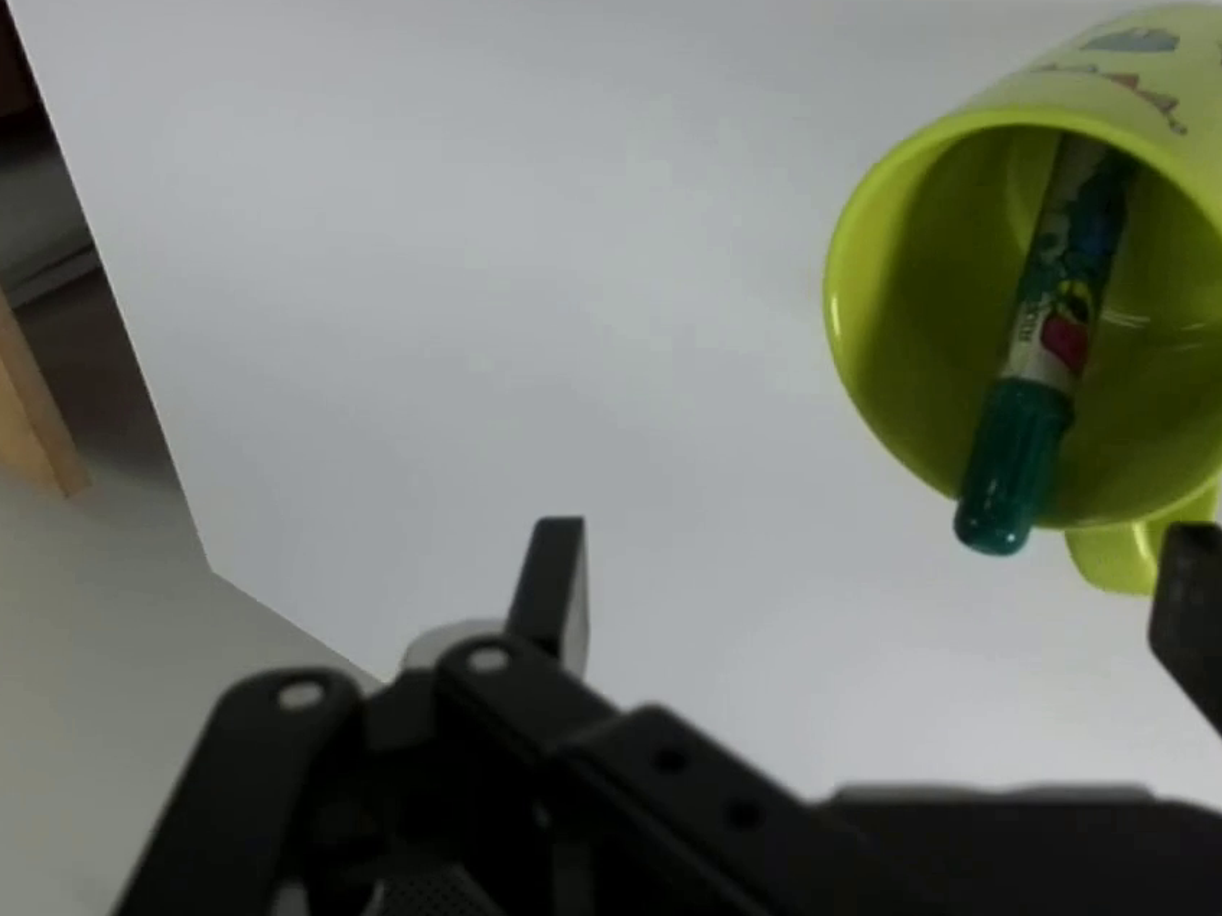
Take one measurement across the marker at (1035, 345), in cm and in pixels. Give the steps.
Actual size ≈ 1.6 cm
Endpoints: (1008, 338), (1085, 360)
Size in pixels = √((1085 - 1008)² + (360 - 338)²) = 80 px
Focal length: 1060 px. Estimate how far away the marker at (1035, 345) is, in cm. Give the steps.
Distance = focal length · actual size / size in pixels = 1060 · 1.6 / 80 = 21.2 cm
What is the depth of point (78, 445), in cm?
129.1
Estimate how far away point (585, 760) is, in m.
0.09
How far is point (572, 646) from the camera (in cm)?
13.6
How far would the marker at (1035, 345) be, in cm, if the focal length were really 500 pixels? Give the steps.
Distance = focal length · actual size / size in pixels = 500 · 1.6 / 80 = 10.0 cm
